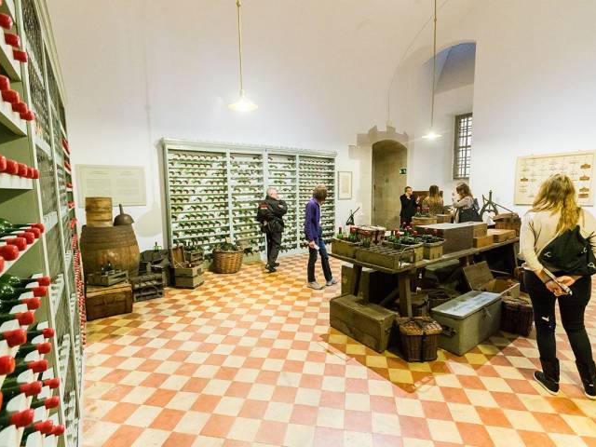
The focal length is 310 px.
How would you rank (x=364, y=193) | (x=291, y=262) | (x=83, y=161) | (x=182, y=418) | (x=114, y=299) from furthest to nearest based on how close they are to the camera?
(x=364, y=193) > (x=291, y=262) > (x=83, y=161) > (x=114, y=299) > (x=182, y=418)

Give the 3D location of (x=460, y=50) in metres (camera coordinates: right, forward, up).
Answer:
(5.46, 10.38, 5.80)

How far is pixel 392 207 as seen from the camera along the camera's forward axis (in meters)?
10.8

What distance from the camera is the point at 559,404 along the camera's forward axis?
2399mm

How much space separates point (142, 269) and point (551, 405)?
5.56m

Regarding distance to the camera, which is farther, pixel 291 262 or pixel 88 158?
pixel 291 262

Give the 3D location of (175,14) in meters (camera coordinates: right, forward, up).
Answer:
(-2.23, 5.73, 3.82)

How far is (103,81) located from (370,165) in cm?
659

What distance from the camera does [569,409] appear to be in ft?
7.71

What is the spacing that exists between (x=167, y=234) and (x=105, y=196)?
4.03 ft

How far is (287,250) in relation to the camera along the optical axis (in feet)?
25.4

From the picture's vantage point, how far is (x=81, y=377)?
2.69 m

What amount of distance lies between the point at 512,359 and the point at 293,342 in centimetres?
219

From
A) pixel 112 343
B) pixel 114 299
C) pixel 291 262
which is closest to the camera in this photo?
pixel 112 343

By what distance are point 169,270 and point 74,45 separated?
3.90 meters

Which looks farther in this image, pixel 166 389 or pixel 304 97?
pixel 304 97

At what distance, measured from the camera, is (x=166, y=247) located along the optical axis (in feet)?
20.2

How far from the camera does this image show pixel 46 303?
54.3 inches

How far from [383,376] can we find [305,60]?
7001 millimetres

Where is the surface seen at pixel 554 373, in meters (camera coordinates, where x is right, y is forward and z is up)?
(2.12, 2.55, -1.24)

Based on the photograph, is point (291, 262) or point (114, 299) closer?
point (114, 299)

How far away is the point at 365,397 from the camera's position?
8.33ft

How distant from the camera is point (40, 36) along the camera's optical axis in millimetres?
1984
